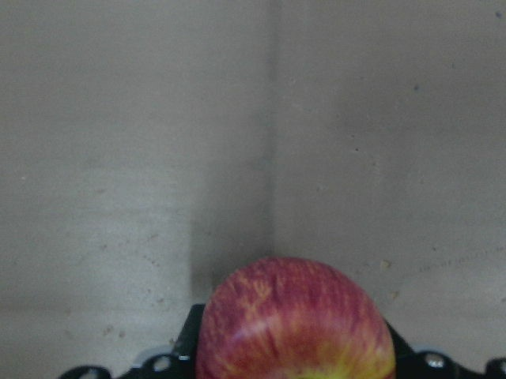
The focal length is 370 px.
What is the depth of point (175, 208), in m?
0.157
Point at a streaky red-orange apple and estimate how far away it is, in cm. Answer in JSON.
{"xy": [287, 317], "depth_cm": 10.9}
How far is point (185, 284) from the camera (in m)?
0.158
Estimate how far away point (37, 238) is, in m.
0.158
